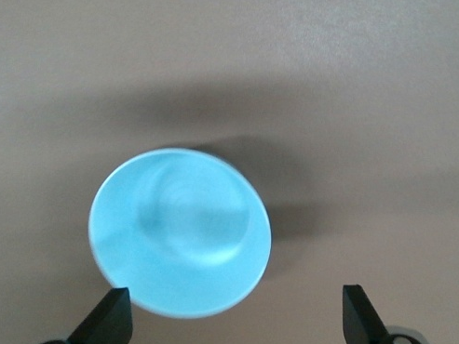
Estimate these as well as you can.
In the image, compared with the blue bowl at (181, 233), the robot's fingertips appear lower.
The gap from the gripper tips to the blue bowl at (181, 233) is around 13.4 centimeters.
